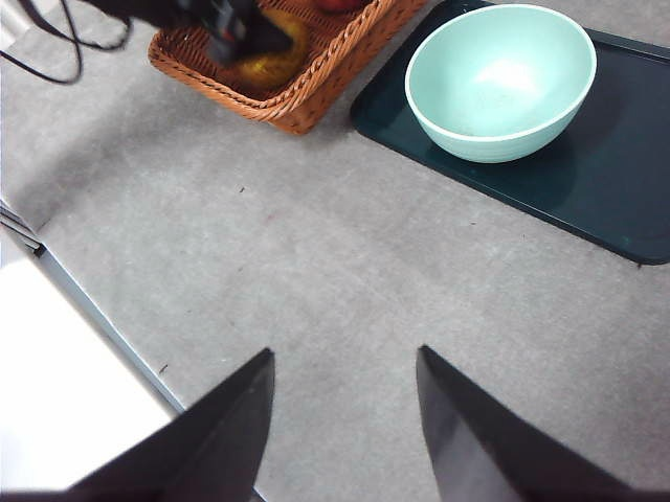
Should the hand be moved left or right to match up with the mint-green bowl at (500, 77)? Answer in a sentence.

For alignment with the mint-green bowl at (500, 77), the direction of travel is right.

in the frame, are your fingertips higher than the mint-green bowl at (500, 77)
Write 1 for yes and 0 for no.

0.

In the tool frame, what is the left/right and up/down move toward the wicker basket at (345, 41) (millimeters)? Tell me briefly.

Move 2 mm right and 90 mm up.

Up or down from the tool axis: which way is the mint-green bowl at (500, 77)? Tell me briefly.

Move the gripper up.

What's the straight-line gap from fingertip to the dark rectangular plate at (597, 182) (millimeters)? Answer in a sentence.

Measured from the fingertips, the dark rectangular plate at (597, 182) is 268 mm away.

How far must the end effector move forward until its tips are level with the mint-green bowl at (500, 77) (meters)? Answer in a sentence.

Moving straight along its axis, the tool tip reaches the level of the mint-green bowl at (500, 77) after 0.286 m.

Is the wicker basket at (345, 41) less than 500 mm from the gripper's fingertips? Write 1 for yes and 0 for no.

1

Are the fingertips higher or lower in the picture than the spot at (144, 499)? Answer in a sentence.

In the picture, the fingertips appear higher than the spot at (144, 499).

